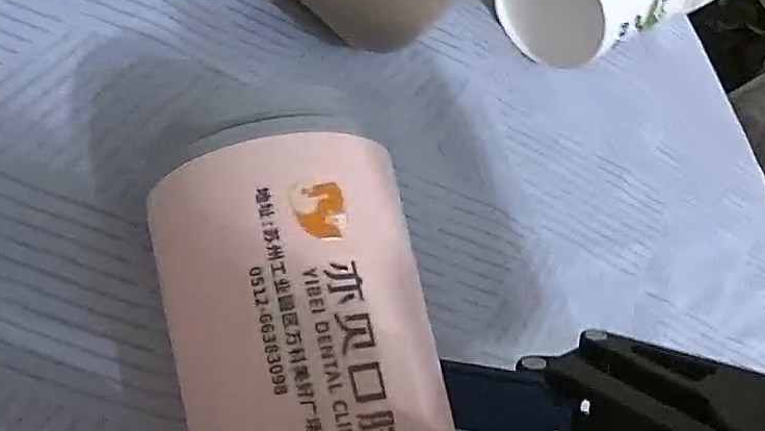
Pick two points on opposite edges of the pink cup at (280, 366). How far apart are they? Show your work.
Actual size ≈ 5.3 cm
Endpoints: (180, 390), (431, 331)
Size in pixels = √((431 − 180)² + (390 − 331)²) = 258 px
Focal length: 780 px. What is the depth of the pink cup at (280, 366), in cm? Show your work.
Distance from the camera = focal length × actual size ÷ size in pixels = 780 × 5.3 ÷ 258 = 16.0 cm
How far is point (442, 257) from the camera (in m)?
0.25
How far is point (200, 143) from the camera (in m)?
0.16
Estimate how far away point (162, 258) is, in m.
0.16
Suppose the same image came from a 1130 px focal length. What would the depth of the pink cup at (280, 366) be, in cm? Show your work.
Distance from the camera = focal length × actual size ÷ size in pixels = 1130 × 5.3 ÷ 258 = 23.2 cm
